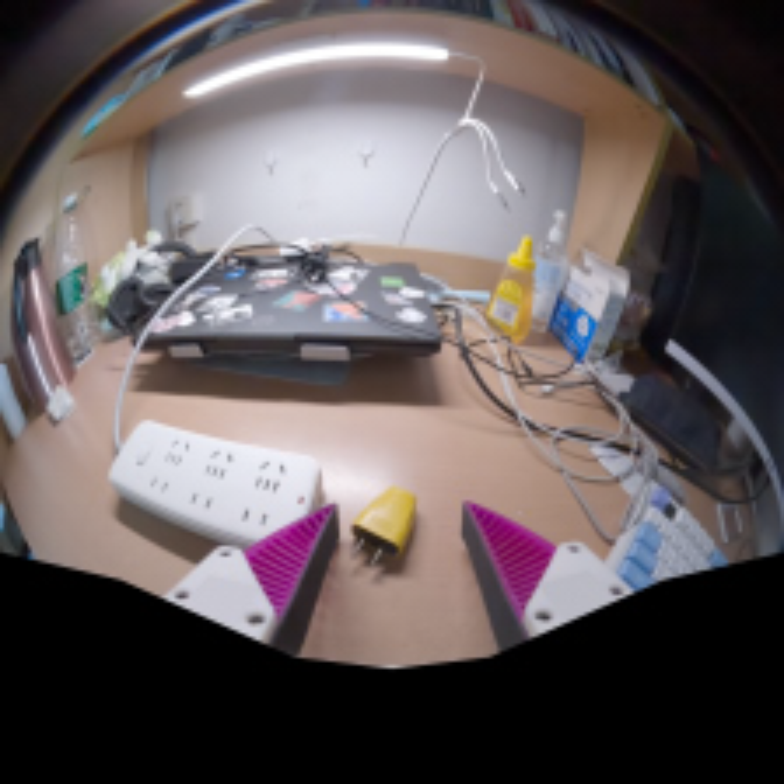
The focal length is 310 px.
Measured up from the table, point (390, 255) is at 63 mm.
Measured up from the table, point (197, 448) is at 31 mm.
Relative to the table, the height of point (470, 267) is 56 mm.
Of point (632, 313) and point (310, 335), point (310, 335) is lower.
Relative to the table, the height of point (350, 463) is 0 mm.
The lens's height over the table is 196 mm.
